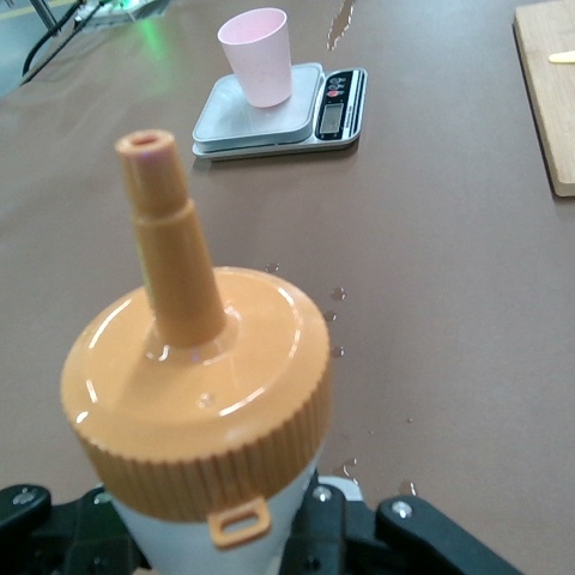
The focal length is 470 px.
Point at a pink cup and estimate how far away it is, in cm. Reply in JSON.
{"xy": [254, 38], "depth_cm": 51.6}
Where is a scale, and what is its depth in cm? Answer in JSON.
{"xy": [320, 119], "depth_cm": 53.4}
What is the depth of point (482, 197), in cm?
43.2
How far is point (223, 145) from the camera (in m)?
0.540
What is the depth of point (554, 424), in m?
0.302
